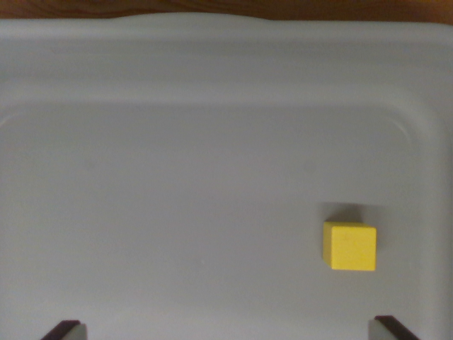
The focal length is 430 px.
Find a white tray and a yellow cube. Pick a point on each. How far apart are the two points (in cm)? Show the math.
White tray: pixel (181, 150), depth ≈ 48.2 cm
Yellow cube: pixel (350, 242), depth ≈ 43.3 cm
Offset across the image ≈ 19.8 cm
Depth offset = 48.2 − 43.3 = 4.9 cm
Distance = √(offset across the image² + depth offset²) = √(19.8² + 4.9²) = 20.4 cm
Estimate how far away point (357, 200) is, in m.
0.481
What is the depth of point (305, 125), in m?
0.481
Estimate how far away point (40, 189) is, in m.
0.483
